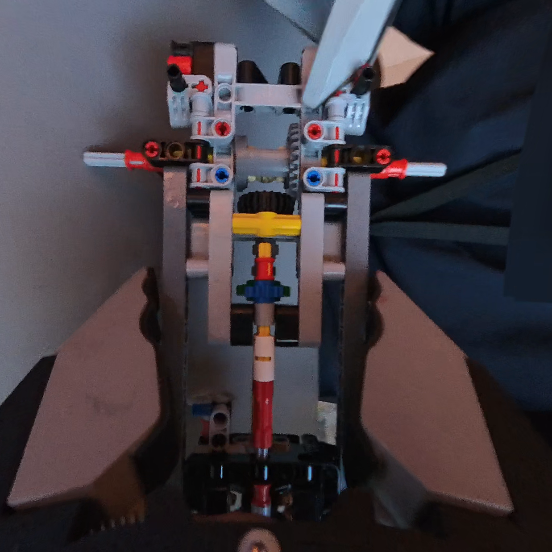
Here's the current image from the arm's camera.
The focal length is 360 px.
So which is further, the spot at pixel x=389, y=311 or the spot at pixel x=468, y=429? the spot at pixel x=389, y=311
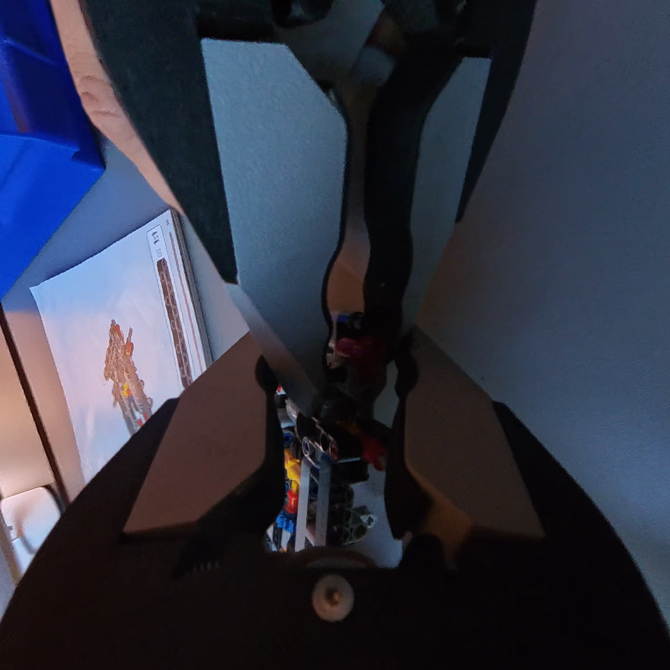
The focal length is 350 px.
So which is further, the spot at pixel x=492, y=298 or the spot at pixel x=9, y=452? the spot at pixel x=9, y=452
